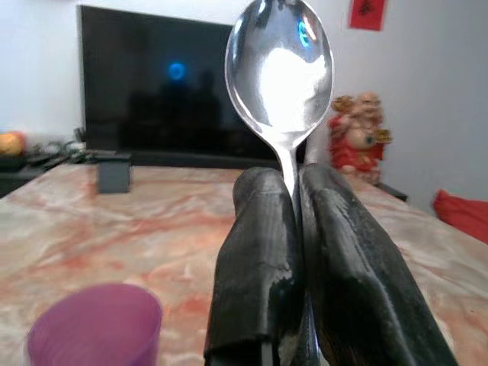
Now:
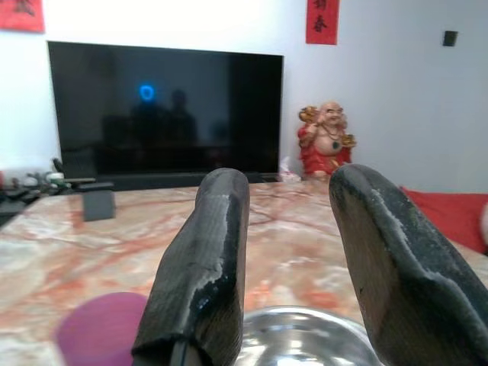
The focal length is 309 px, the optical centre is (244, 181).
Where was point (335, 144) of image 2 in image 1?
[369, 139]
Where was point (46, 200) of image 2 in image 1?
[62, 168]
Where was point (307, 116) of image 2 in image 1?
[341, 106]
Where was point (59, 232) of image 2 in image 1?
[70, 203]
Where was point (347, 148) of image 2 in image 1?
[381, 144]
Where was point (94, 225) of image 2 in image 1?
[107, 198]
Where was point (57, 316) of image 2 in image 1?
[51, 297]
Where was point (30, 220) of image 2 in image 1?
[42, 187]
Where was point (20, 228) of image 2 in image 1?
[31, 194]
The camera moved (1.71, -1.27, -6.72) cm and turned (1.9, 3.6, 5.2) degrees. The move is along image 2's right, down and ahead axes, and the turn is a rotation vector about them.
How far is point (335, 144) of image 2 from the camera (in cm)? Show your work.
Match in image 1: (369, 139)
Lens distortion: small
Without the rotation = (369, 139) rotated by (-1.9, -3.6, -5.2) degrees = (343, 140)
Shift in x = 343 - 335 = 8 px, too small to triangulate
Depth by eye ≈ 156.4 cm
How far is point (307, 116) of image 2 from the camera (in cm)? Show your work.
Match in image 1: (341, 106)
Lens distortion: small
Without the rotation = (341, 106) rotated by (-1.9, -3.6, -5.2) degrees = (313, 111)
Shift in x = 313 - 307 = 6 px, too small to triangulate
Depth by eye ≈ 159.7 cm
